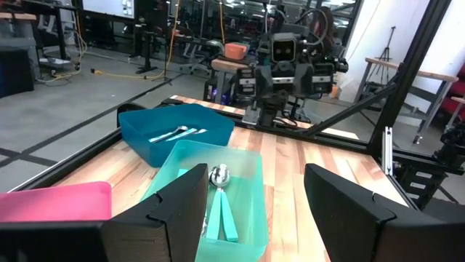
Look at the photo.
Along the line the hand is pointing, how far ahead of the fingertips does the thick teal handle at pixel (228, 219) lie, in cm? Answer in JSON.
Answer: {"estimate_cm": 22.9}
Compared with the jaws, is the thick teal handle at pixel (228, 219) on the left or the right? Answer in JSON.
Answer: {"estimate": "left"}
